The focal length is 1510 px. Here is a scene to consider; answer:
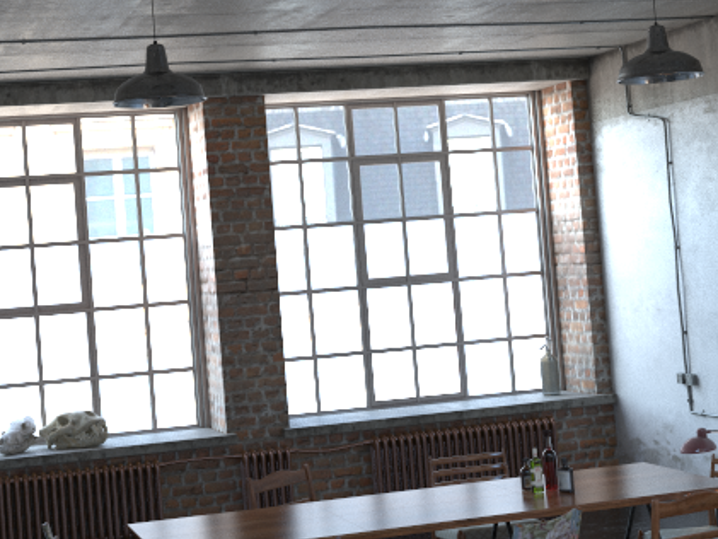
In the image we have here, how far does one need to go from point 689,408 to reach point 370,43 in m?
4.00

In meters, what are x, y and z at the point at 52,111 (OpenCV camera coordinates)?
(-2.66, -1.36, 12.93)

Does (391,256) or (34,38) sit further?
(391,256)

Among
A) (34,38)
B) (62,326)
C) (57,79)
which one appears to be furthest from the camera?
(62,326)

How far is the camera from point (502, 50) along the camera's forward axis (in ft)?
42.0

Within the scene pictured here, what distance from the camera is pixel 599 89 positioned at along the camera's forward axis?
1369 cm

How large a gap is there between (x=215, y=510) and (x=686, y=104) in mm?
5141

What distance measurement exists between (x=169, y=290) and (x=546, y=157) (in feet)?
12.6

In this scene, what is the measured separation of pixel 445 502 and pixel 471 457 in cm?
162

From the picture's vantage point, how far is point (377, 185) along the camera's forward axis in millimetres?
14133

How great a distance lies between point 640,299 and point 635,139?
1394 millimetres

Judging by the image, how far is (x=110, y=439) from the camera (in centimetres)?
1313

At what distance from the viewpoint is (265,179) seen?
1301cm

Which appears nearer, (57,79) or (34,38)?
(34,38)

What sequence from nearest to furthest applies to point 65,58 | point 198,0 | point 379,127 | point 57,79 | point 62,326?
point 198,0 < point 65,58 < point 57,79 < point 62,326 < point 379,127

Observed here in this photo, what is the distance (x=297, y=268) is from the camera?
13.9 metres

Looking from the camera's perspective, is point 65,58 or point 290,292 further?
point 290,292

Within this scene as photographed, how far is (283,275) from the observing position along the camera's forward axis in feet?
45.4

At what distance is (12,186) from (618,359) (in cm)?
561

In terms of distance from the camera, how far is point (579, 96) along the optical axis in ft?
45.6

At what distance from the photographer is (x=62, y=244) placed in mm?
13226

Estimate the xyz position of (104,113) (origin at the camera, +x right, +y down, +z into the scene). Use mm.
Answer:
(-2259, -1387, 13309)

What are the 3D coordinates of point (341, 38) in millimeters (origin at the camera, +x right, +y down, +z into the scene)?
(-129, -1743, 11335)
